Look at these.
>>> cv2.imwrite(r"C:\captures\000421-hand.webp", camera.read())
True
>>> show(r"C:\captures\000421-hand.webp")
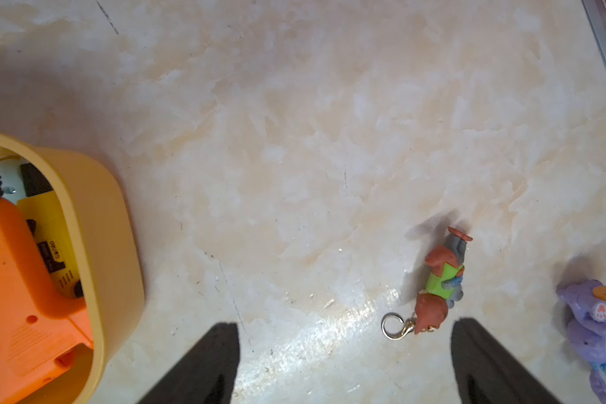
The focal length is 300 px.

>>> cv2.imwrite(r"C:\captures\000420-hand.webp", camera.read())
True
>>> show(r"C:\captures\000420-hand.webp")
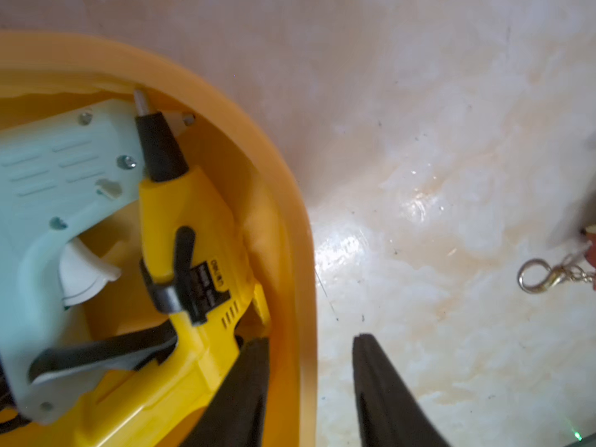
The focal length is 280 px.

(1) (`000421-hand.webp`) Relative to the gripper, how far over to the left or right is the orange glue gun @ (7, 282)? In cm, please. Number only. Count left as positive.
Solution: 19.4
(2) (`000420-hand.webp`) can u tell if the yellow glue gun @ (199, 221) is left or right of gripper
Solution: left
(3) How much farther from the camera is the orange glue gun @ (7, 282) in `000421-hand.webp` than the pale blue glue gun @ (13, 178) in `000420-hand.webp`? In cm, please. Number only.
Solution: 7.9
